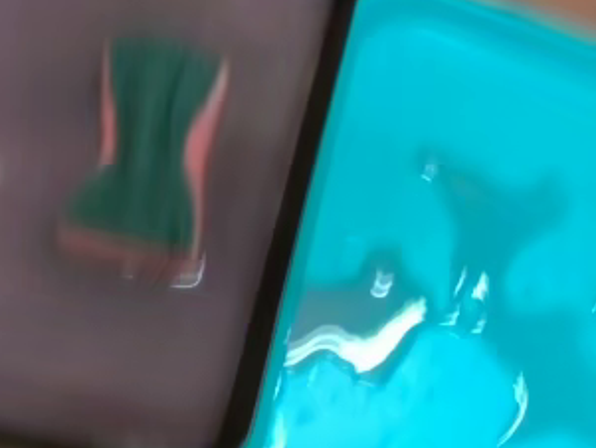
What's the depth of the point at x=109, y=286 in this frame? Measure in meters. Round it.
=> 0.27 meters
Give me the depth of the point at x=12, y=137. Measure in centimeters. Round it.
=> 28 centimeters
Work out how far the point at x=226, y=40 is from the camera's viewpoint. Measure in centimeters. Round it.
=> 32 centimeters
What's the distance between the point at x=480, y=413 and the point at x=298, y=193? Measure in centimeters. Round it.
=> 13 centimeters
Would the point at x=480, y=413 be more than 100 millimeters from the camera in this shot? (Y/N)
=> Y
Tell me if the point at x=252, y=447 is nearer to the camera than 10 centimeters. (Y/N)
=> N
